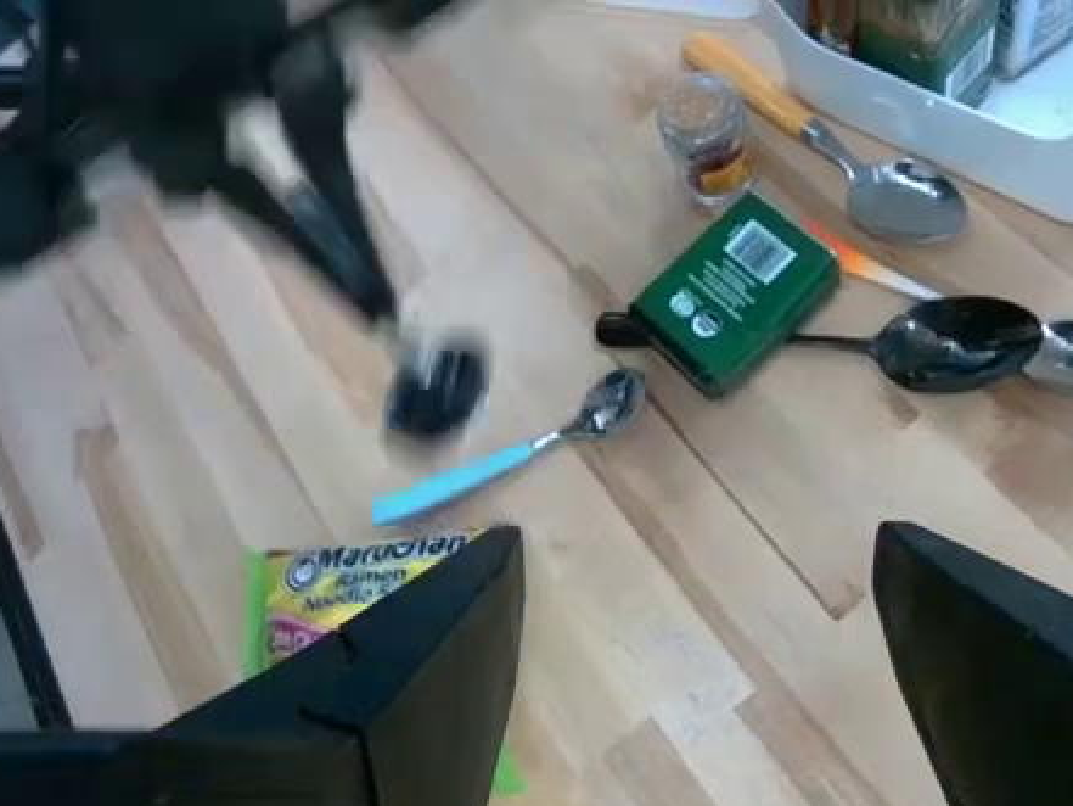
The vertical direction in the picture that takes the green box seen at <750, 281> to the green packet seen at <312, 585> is down.
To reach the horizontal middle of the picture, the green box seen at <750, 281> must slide left.
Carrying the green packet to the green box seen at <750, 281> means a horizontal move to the right in the frame.
